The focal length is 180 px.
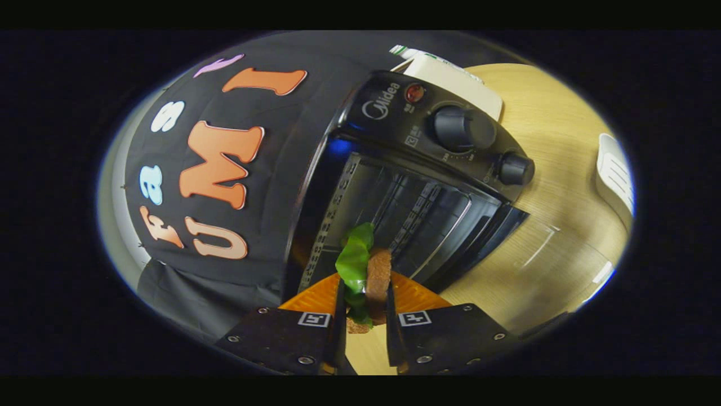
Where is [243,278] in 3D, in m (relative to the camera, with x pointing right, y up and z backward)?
(-0.529, -0.337, -0.623)

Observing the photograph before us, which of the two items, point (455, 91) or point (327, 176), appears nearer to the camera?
point (327, 176)

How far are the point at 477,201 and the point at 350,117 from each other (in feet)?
0.49

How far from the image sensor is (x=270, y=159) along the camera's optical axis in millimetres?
456

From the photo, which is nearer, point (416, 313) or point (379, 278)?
point (416, 313)

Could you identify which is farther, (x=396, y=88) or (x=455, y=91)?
(x=455, y=91)

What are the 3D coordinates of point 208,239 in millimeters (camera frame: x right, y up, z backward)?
(-591, -127, -497)

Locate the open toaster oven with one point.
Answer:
(410, 186)

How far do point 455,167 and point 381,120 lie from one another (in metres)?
0.06

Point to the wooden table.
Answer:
(557, 225)

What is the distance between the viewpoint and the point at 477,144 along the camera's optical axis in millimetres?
87

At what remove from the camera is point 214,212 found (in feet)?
1.54

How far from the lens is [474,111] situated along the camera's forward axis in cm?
8.2

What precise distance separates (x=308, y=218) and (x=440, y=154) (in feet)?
0.31

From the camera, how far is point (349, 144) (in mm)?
95

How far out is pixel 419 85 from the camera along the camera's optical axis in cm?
8.5

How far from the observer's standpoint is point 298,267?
0.13m

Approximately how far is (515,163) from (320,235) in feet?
0.53

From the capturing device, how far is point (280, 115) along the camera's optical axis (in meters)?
0.40
